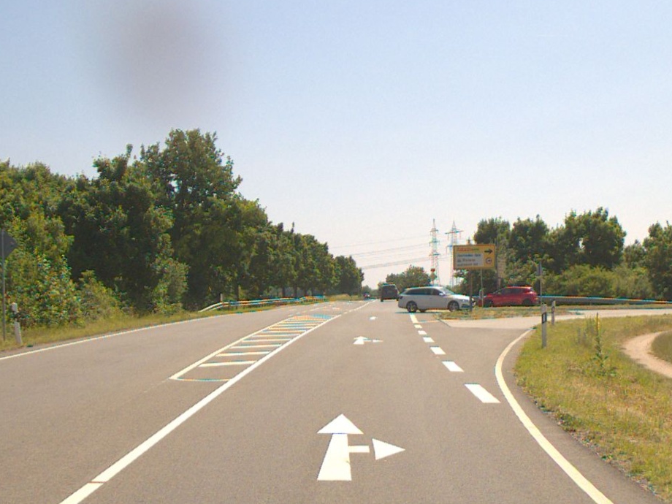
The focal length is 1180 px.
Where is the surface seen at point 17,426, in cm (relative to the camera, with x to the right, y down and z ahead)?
(-336, 176, 1254)

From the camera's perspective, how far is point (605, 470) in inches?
394

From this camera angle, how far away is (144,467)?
32.6 ft

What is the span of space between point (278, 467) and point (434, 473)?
137 cm

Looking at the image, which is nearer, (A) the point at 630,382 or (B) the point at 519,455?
(B) the point at 519,455

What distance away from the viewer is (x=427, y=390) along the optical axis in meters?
17.7

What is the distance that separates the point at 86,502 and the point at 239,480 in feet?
4.67

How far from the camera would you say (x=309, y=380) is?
62.6 ft

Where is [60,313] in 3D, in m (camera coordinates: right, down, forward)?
(-10.18, 2.19, 43.91)

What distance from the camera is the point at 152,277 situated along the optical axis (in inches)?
2552

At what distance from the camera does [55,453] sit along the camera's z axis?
421 inches

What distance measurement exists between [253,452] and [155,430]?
1.89m

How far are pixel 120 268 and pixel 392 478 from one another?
55.5 metres

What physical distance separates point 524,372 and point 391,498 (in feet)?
42.7

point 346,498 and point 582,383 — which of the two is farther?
point 582,383

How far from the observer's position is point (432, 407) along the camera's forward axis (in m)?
15.1

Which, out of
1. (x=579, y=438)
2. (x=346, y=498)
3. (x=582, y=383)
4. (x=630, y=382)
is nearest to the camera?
(x=346, y=498)

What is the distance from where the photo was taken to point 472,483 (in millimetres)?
9336

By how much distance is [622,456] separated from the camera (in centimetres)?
1093

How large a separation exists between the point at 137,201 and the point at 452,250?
17.3 metres

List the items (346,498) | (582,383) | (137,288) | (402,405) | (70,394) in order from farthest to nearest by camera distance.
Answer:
1. (137,288)
2. (582,383)
3. (70,394)
4. (402,405)
5. (346,498)

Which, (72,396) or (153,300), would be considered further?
(153,300)

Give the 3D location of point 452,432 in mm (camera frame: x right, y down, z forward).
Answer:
(1249, 1840, 12545)
